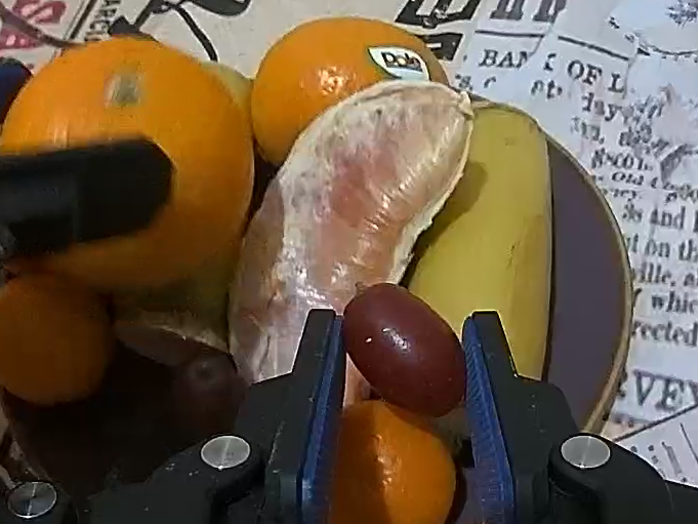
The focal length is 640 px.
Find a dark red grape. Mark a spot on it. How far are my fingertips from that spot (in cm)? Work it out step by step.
Where the fingertips would meet: pixel (402, 354), depth ≈ 12.9 cm
Dark red grape: pixel (406, 347), depth ≈ 11.5 cm
Ahead = object depth - fingertip depth = 11.5 - 12.9 = -1.4 cm
Right of the fingertips ≈ 0.1 cm
Down from the fingertips ≈ -0.5 cm
Straight-line distance = √(ahead² + right² + down²) = √((-1.4)² + 0.1² + (-0.5)²) = 1.5 cm
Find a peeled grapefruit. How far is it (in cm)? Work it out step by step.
Pixel: (355, 198)
Edges: (245, 378), (425, 81)
Size in pixels = √((425 - 245)² + (378 - 81)²) = 347 px
Actual size ≈ 8.9 cm
Distance = focal length · actual size / size in pixels = 640 · 8.9 / 347 = 16.4 cm
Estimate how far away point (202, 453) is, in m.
0.078
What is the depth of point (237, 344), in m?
0.154
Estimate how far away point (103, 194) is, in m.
0.104
